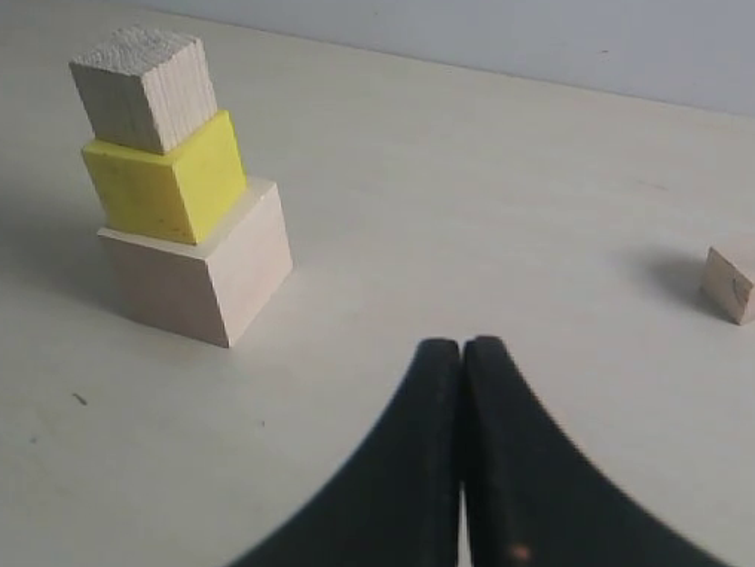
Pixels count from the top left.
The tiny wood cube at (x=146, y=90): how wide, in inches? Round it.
3 inches
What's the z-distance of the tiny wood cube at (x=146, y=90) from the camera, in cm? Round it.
39 centimetres or so.
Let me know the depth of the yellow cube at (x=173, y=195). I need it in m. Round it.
Estimated at 0.42 metres.
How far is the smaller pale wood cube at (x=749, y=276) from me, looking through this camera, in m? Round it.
Approximately 0.47 metres.
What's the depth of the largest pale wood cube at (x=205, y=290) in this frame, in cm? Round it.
It's about 45 centimetres away.
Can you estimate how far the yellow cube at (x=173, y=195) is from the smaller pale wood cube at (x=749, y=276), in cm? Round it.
That's roughly 36 centimetres.
